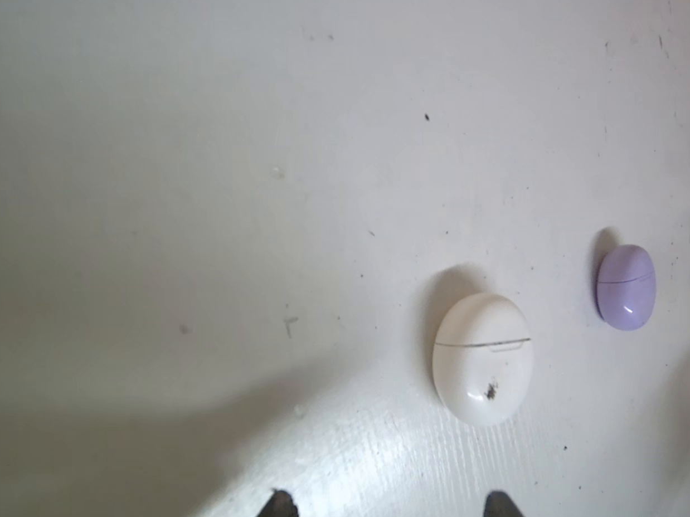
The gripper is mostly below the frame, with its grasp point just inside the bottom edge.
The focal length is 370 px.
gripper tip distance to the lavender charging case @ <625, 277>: 19.0 cm
